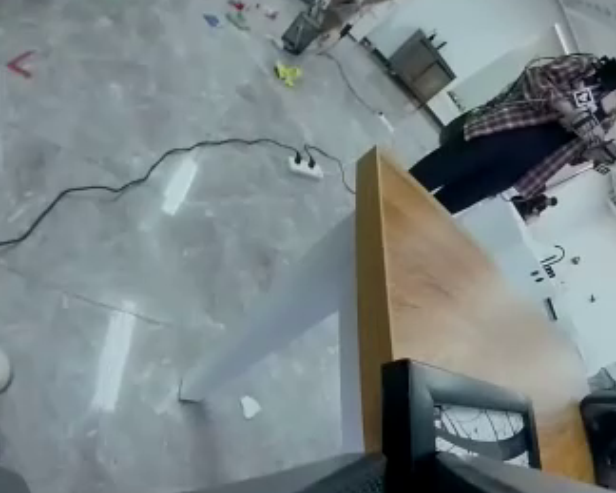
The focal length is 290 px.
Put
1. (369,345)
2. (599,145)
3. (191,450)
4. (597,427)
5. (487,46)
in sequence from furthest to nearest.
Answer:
(487,46)
(599,145)
(191,450)
(597,427)
(369,345)

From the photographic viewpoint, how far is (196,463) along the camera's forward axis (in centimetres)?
57.7

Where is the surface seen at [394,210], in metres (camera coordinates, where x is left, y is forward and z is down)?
(-0.059, 0.198, -0.027)

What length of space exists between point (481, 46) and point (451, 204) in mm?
3878

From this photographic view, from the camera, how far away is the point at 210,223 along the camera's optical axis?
0.994 metres

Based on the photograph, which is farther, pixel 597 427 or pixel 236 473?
pixel 236 473

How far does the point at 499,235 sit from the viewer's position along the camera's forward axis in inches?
109.81

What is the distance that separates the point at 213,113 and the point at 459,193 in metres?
1.141

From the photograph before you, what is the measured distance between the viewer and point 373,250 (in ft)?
0.569

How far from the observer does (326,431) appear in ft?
2.591

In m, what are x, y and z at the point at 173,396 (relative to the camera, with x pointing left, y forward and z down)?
(0.342, 0.648, 0.336)

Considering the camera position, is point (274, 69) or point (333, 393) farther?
point (274, 69)

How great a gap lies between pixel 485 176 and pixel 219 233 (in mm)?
1079

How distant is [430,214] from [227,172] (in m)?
1.041

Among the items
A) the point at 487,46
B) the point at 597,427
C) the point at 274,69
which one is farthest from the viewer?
the point at 487,46

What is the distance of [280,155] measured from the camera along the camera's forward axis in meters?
1.411

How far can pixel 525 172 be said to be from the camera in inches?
39.52

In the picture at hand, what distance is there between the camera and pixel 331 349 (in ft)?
3.217

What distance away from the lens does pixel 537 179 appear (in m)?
0.990

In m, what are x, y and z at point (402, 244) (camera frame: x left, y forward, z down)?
(-0.060, 0.183, -0.003)

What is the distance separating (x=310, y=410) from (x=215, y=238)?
61.4 centimetres

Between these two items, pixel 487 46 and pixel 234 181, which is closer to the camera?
pixel 234 181

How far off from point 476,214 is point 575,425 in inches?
129.64
